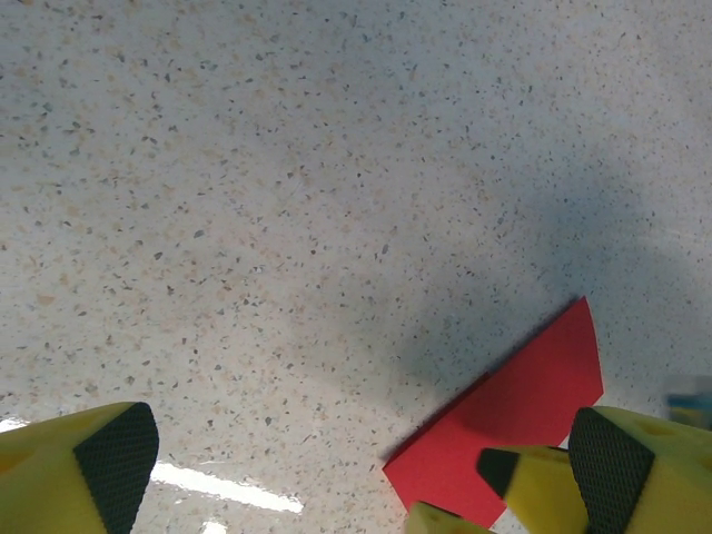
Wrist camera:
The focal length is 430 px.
Looking at this photo, what's the depth of the red sheet at (512, 417)?
Around 0.30 metres.
Does the surface at (515, 405) lie farther from the camera than the surface at (669, 245)? True or false?
False.
What's the camera depth reading for the surface at (628, 216)?
Around 0.33 metres.
What distance is the surface at (504, 111) from the camera at?
Around 0.26 metres.
distance camera the surface at (177, 372)
Around 0.19 metres.
